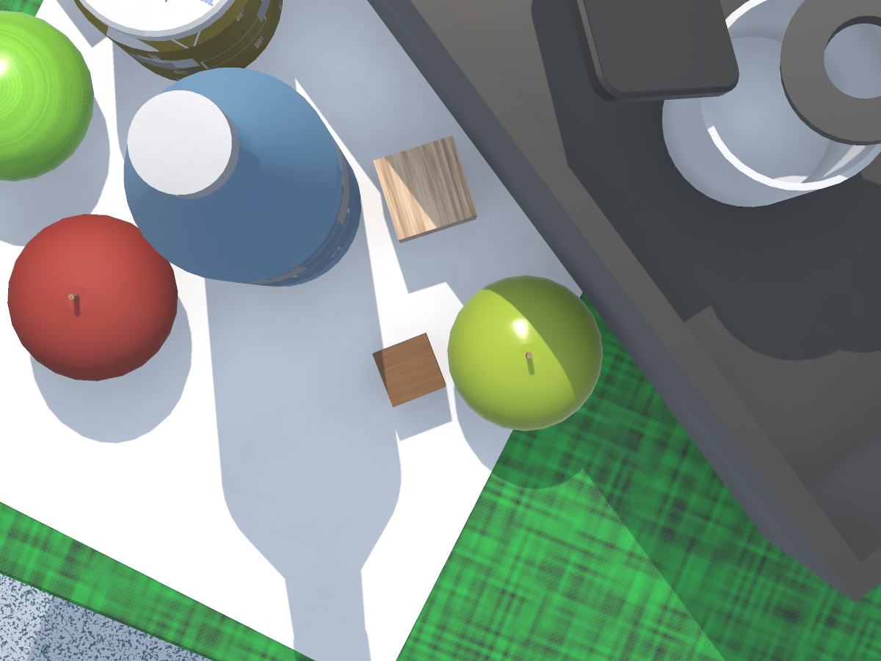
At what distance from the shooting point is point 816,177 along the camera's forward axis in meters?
0.737

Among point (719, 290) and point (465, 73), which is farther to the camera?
point (719, 290)

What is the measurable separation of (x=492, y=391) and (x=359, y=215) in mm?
110

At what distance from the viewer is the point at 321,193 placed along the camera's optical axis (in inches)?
22.94

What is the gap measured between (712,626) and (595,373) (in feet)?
0.471

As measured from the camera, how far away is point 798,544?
2.149 feet

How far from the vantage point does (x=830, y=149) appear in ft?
2.492

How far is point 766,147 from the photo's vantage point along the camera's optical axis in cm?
77.0

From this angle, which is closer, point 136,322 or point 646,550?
point 136,322

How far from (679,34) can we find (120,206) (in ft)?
0.928

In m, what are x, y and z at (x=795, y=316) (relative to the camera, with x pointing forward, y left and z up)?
(0.775, -0.166, 0.007)

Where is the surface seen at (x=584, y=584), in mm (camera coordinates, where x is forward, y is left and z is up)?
(781, -68, -119)

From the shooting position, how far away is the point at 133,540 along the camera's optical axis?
2.558 ft

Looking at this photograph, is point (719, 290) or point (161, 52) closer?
point (161, 52)

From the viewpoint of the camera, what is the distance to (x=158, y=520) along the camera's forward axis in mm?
780

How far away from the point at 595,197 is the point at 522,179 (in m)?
0.105

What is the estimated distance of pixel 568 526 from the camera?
781mm
